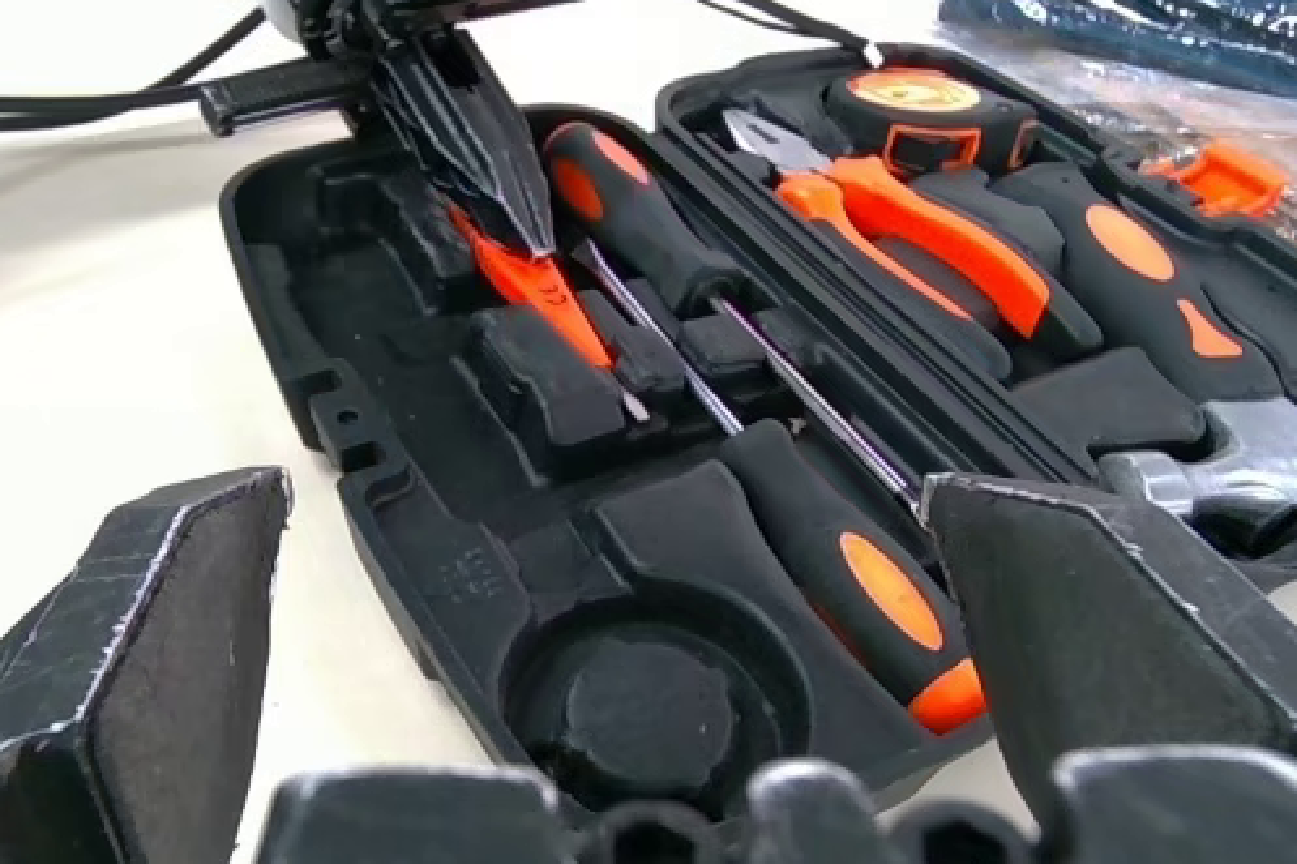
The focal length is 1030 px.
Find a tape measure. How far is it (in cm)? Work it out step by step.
Pixel: (922, 118)
Edge pixels: (839, 122), (1034, 122)
Span in the image = 1034 - 839 = 195 px
Real span ~ 6.7 cm
Depth = focal length * real span / span in the image = 1030 * 6.7 / 195 = 35.4 cm
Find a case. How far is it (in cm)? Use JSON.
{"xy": [567, 554], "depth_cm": 22.0}
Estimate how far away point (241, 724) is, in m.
0.084
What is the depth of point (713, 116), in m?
0.357
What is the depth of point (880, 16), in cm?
47.1
